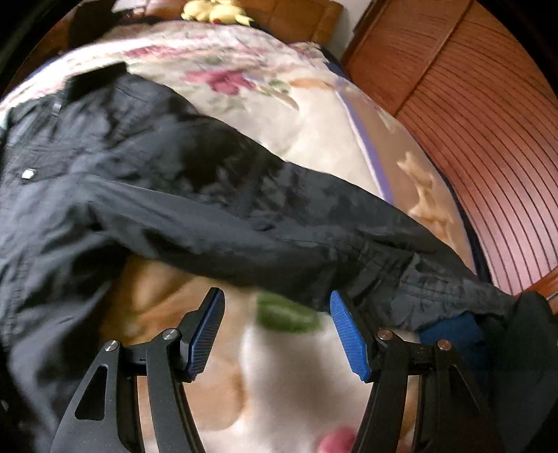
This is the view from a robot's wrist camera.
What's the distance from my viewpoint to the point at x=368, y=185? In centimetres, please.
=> Approximately 24.8 cm.
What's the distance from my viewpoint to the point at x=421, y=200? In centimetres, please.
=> Approximately 25.1 cm.
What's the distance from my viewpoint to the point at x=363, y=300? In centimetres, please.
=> Approximately 15.4 cm.
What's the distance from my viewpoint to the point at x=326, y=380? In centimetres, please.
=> Approximately 14.0 cm.
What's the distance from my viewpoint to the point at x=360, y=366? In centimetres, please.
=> Approximately 6.3 cm.
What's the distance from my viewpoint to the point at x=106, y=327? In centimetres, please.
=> Approximately 11.0 cm.
